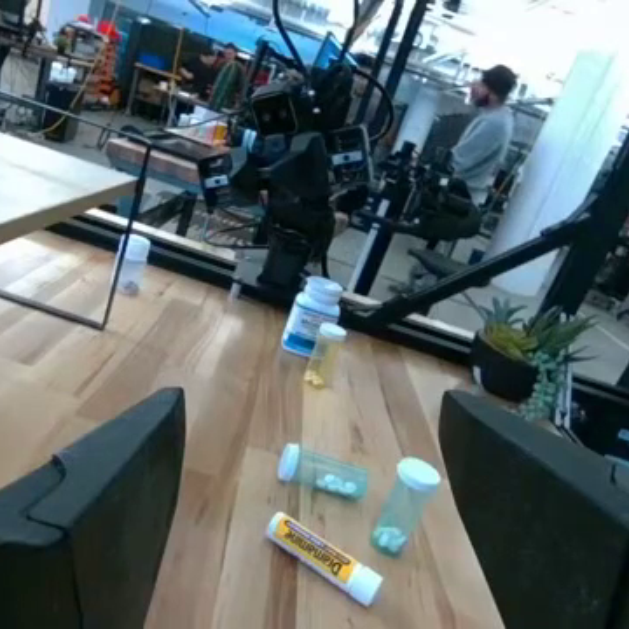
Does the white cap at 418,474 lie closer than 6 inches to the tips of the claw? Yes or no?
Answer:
No
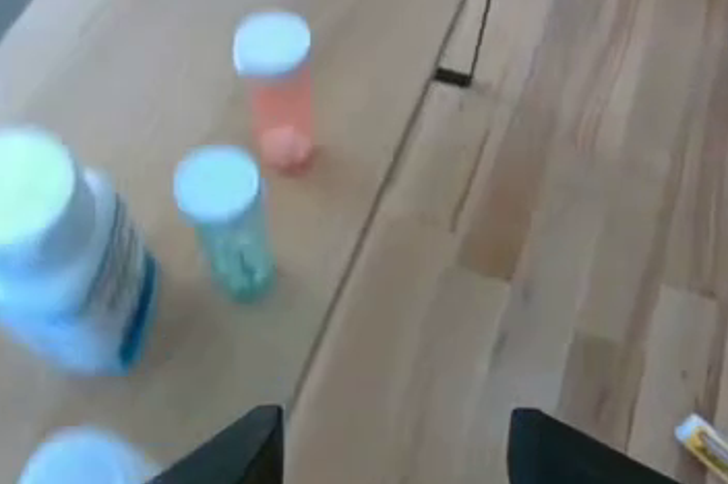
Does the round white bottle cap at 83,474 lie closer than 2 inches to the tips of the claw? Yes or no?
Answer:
No
